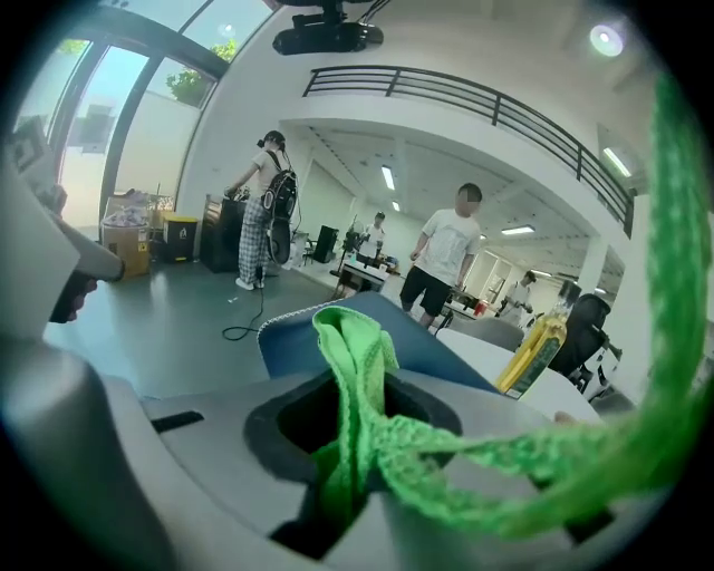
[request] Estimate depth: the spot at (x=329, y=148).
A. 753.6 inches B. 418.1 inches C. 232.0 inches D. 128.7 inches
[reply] D
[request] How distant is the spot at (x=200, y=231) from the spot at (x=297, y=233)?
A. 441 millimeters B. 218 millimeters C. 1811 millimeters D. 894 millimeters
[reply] C
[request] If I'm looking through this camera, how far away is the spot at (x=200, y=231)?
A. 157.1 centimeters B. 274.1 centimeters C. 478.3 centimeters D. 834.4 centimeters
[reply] A
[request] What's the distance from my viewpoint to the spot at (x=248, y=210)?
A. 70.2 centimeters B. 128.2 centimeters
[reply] B
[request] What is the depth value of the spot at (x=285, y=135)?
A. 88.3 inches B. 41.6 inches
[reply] A
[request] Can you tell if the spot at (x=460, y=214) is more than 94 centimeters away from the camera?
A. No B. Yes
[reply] B
